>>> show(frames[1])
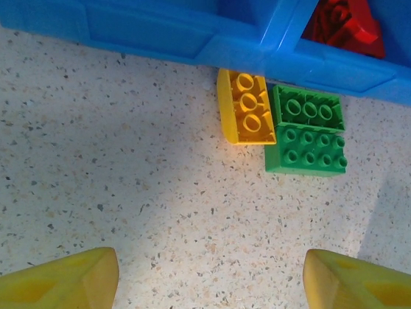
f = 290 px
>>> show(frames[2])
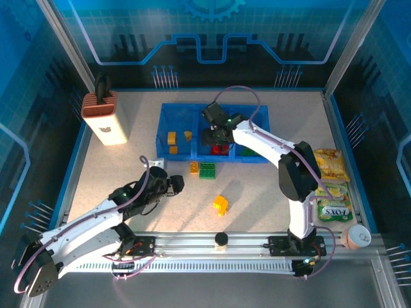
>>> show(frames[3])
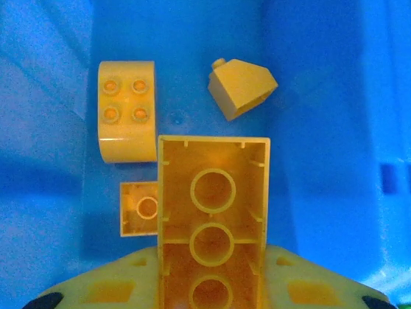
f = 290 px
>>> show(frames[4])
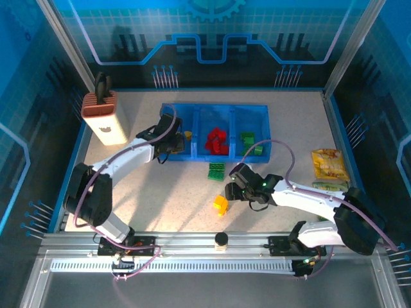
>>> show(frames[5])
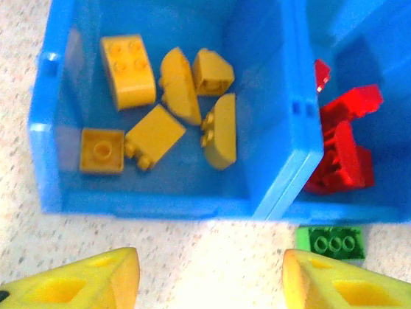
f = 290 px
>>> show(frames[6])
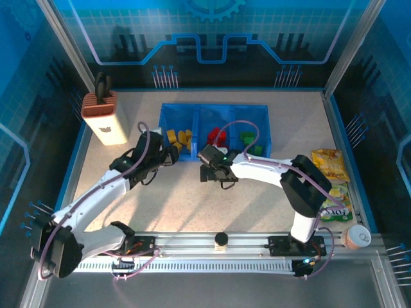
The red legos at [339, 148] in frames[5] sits 25.8 cm from the camera.
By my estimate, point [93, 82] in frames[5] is 25.8 cm from the camera.
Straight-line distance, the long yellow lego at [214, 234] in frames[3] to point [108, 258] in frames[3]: 12.4 cm.
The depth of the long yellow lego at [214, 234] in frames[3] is 8.7 cm.
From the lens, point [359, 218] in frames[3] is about 10.5 cm away.
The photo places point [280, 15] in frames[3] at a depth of 18.4 cm.
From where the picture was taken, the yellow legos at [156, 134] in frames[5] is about 23.2 cm away.
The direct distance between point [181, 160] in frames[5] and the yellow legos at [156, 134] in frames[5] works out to 4.2 cm.
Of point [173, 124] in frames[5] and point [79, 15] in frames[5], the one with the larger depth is point [173, 124] in frames[5].
